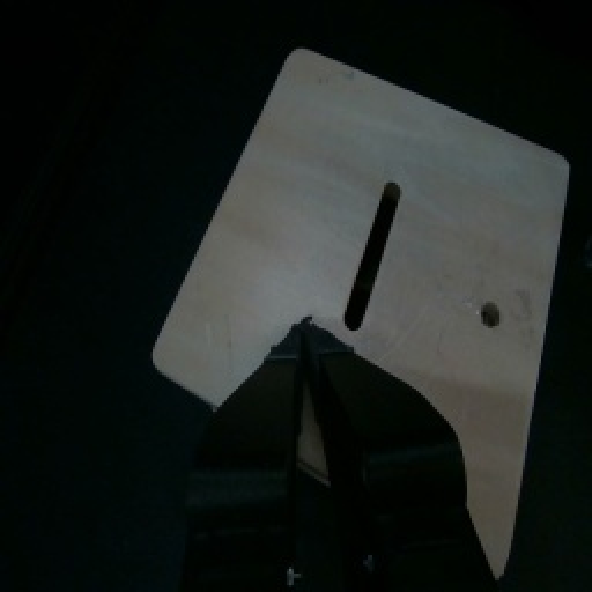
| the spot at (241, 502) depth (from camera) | 2.7 inches |
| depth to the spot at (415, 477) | 2.8 inches |
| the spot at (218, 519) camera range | 2.7 inches |
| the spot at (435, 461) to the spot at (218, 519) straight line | 1.7 inches |
